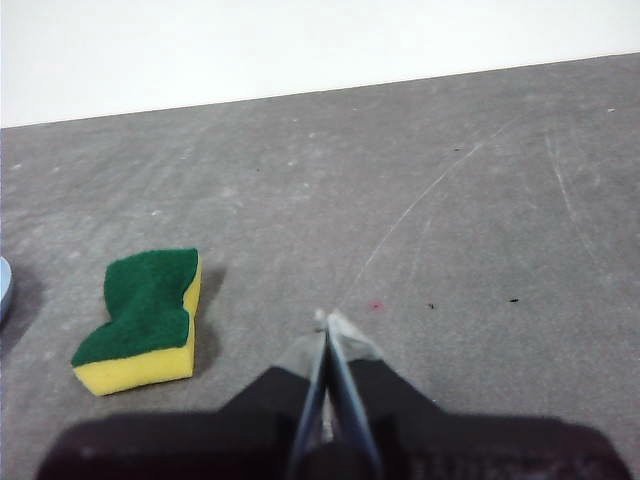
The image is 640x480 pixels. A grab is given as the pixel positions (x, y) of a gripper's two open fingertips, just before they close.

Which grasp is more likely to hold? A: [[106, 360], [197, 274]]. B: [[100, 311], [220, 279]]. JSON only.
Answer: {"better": "B", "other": "too_narrow"}

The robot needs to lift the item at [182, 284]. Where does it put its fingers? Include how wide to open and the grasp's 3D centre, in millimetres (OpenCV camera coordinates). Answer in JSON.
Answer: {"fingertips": [[97, 323], [206, 310]], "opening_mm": 78, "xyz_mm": [-123, 55, 317]}

